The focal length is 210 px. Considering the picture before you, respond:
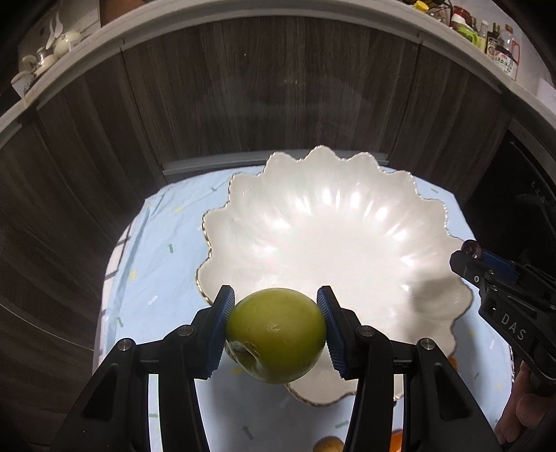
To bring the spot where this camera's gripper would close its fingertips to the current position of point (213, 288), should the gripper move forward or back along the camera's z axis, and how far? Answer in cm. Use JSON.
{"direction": "forward", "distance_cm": 3.3}

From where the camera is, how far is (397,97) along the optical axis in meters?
0.333

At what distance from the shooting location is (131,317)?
0.193m

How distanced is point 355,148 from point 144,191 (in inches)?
22.48

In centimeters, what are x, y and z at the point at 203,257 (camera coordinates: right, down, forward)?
(-8.6, 2.4, 24.5)

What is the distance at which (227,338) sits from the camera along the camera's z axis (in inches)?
3.44

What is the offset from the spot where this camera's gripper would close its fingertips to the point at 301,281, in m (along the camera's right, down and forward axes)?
(0.029, 0.013, 0.095)

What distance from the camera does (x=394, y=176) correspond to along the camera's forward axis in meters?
0.243

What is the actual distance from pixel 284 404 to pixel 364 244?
20.2 centimetres

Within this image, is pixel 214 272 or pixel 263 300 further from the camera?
pixel 214 272

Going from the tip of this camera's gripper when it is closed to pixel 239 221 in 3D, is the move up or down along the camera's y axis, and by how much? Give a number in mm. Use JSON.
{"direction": "up", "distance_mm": 51}

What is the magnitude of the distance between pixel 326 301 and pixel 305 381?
0.271 feet

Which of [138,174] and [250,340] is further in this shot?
[138,174]

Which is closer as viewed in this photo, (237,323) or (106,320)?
(237,323)

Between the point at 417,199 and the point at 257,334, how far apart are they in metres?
0.258

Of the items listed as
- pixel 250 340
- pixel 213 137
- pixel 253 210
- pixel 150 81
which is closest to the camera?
pixel 250 340

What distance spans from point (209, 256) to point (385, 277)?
0.193 meters

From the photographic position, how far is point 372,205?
0.262 meters

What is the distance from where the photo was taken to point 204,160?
457 mm

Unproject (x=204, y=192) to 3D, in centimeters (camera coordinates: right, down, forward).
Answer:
(-10.9, -6.8, 31.1)

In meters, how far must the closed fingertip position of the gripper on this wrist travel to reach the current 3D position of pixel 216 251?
0.082

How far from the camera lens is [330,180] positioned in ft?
0.877

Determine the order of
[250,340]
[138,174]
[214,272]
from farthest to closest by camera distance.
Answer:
1. [138,174]
2. [214,272]
3. [250,340]

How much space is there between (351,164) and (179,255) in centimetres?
25.1

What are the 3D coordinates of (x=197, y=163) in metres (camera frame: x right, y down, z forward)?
(-0.184, -0.171, 0.460)

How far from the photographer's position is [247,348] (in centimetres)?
7.7

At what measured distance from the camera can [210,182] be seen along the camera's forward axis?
1.063 feet
